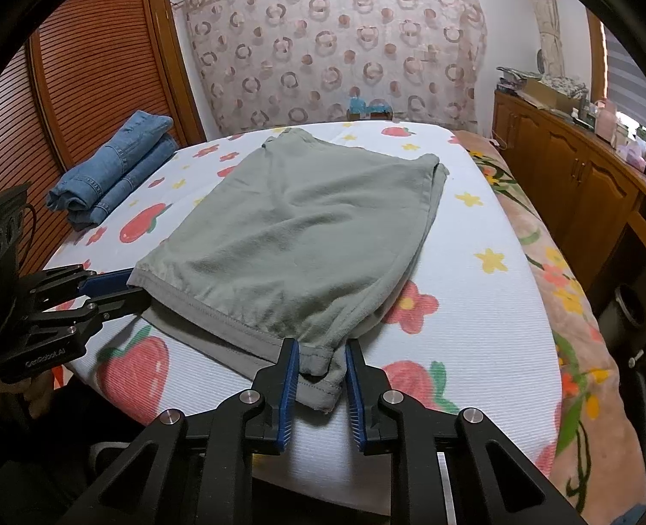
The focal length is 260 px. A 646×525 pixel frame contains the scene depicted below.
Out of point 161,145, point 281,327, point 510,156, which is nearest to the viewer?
point 281,327

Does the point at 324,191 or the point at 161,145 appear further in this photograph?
the point at 161,145

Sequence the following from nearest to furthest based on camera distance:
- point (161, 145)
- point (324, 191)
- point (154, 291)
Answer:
point (154, 291) < point (324, 191) < point (161, 145)

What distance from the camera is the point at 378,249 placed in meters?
0.17

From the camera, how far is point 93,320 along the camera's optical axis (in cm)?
13.3

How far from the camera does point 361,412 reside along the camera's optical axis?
74mm

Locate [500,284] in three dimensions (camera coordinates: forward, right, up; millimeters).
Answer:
(147, 111, -11)

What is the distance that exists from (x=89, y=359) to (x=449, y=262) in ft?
0.95

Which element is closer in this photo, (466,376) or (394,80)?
(466,376)

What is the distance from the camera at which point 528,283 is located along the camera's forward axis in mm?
143

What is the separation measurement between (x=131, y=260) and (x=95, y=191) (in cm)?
23.2

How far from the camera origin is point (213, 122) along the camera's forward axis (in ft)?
6.95

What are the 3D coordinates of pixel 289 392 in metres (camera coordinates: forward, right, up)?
(0.084, -0.011, -0.043)

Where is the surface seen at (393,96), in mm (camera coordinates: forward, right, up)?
(1740, 523, 1251)

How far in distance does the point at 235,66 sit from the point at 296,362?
94.84 inches

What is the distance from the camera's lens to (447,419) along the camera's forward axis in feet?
0.22

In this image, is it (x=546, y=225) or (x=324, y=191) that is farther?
(x=546, y=225)

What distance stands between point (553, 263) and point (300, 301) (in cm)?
67.0

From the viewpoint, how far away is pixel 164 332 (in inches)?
6.43

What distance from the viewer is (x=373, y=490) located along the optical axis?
85mm

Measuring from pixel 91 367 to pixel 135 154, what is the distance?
41.0 cm

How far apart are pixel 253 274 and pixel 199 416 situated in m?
0.10

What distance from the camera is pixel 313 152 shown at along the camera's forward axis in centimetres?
30.0
